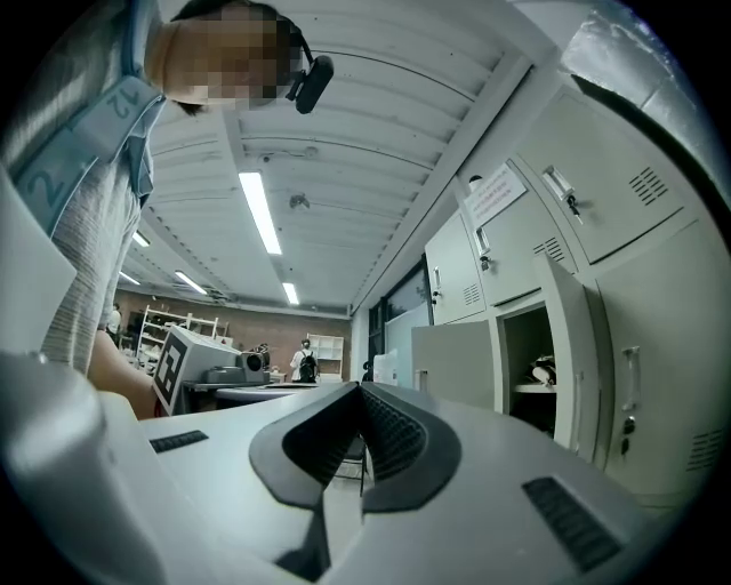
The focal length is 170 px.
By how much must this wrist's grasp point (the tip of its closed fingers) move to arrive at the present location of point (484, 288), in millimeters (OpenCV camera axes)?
(429, -79, 426)

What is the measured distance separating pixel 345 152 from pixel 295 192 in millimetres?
724

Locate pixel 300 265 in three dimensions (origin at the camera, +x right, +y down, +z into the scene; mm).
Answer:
(-1141, -547, 2997)

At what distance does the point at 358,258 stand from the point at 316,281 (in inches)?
45.73

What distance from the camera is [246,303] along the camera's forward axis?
3985 millimetres

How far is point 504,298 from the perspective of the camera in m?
0.436

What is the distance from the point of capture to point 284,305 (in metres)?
4.236

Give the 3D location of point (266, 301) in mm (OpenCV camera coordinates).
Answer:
(-2561, 137, 4198)

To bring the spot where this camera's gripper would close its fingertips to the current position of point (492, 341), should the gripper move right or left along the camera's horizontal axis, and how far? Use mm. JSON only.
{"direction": "right", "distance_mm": 422}

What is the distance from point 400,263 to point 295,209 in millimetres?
1575

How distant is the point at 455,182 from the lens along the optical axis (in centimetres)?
125.6

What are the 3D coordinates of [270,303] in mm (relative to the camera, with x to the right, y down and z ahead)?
(-2451, 196, 4187)

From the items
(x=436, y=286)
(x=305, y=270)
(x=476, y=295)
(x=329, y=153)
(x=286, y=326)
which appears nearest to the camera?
(x=476, y=295)

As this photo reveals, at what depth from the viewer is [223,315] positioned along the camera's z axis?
3921mm

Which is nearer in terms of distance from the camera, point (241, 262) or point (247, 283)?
point (241, 262)

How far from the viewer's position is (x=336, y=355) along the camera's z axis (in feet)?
13.635

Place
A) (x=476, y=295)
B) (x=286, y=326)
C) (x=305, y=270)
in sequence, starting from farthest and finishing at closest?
(x=286, y=326)
(x=305, y=270)
(x=476, y=295)

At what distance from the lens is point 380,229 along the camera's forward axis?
2.217 m

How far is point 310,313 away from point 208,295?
2.818 metres

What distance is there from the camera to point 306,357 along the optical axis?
283.4cm

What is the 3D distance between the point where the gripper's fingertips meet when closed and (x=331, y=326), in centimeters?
447.5

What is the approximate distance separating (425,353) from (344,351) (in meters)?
3.973

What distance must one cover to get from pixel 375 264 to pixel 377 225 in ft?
2.820

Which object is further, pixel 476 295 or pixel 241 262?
pixel 241 262

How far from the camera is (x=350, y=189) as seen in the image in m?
1.672

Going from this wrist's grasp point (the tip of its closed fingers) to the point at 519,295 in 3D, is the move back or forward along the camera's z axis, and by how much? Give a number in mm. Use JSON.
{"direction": "forward", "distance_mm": 288}

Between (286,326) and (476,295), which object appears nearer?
(476,295)
